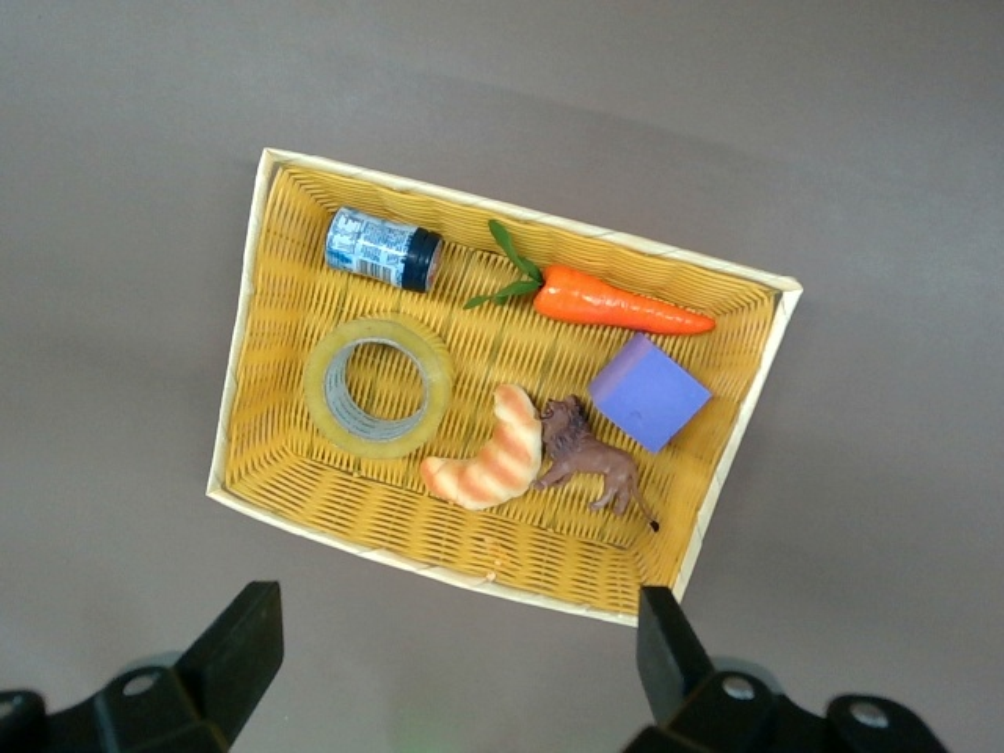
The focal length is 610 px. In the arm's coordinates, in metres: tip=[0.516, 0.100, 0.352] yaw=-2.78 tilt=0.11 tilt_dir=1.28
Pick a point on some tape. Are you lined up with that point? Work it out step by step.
Tape: pixel (364, 435)
Spot straight below the gripper: (516, 366)
Error right in the image ≈ -0.119 m
Error up in the image ≈ -0.048 m
Image right, in the arm's axes = (cos(yaw), sin(yaw)) = (cos(-2.78), sin(-2.78)) = (-0.935, -0.354)
Image up, in the arm's axes = (-sin(yaw), cos(yaw)) = (0.354, -0.935)
Move = error right · image right + error up · image up = -0.119 · (-0.935, -0.354) + (-0.048) · (0.354, -0.935) = (0.094, 0.087) m
Target = tip + move = (0.516, 0.100) + (0.094, 0.087) = (0.610, 0.187) m
Distance to move = √(0.094² + 0.087²) = 0.128 m
Lined up (within 0.02 m)? 0.128 ≥ 0.02, so no
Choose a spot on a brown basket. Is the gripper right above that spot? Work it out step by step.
Brown basket: pixel (542, 549)
Spot straight below the gripper: (516, 366)
Error right in the image ≈ 0.022 m
Error up in the image ≈ -0.154 m
Image right, in the arm's axes = (cos(yaw), sin(yaw)) = (cos(-2.78), sin(-2.78)) = (-0.935, -0.354)
Image up, in the arm's axes = (-sin(yaw), cos(yaw)) = (0.354, -0.935)
Move = error right · image right + error up · image up = 0.022 · (-0.935, -0.354) + (-0.154) · (0.354, -0.935) = (-0.075, 0.136) m
Target = tip + move = (0.516, 0.100) + (-0.075, 0.136) = (0.441, 0.236) m
Distance to move = √((-0.075)² + 0.136²) = 0.155 m
Lined up (within 0.02 m)? 0.155 ≥ 0.02, so no
